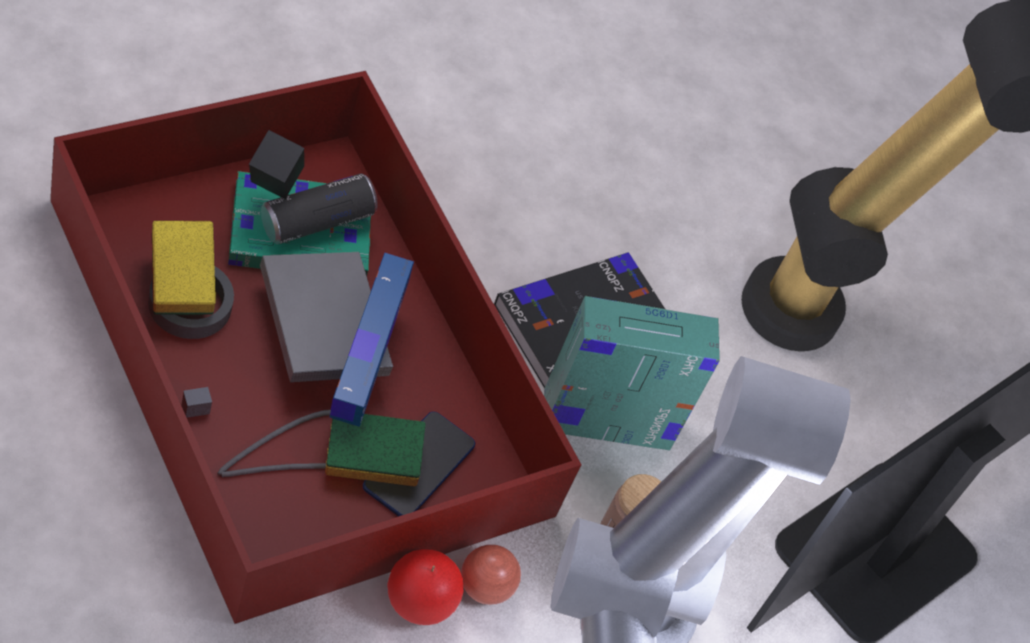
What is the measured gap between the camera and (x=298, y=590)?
2.14 m

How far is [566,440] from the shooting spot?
2222 millimetres

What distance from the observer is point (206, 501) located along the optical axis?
211.1 centimetres

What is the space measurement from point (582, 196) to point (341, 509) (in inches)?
23.12

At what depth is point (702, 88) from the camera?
2.75 m

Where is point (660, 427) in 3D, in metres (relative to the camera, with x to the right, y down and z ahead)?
(0.172, 0.125, 2.350)

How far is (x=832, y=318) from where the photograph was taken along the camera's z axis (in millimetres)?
2522

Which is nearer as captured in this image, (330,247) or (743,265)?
(330,247)

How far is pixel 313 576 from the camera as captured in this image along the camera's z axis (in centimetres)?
212.5

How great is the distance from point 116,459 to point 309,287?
307 millimetres

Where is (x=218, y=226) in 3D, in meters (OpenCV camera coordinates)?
(-0.363, -0.117, 2.428)

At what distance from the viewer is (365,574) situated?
7.169 feet

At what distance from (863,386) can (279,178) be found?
785 mm

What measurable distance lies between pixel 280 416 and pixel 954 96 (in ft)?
2.78

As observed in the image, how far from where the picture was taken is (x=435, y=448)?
2.31 m

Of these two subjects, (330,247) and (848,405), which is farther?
(330,247)

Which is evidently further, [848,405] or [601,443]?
[601,443]
